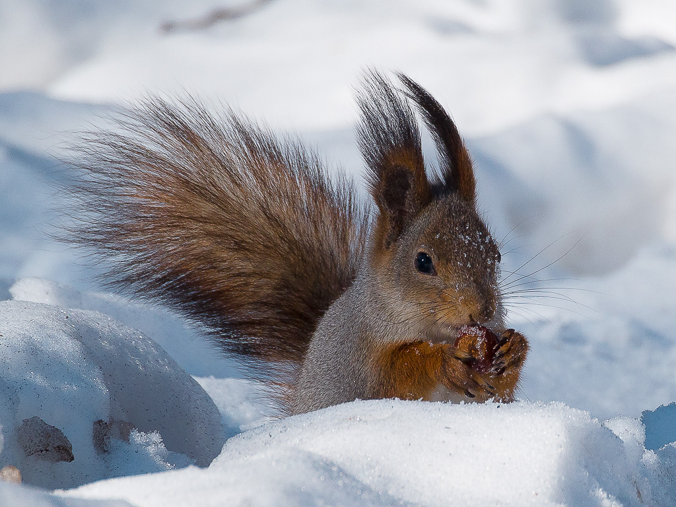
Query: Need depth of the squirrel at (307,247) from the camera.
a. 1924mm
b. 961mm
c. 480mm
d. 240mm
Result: c.
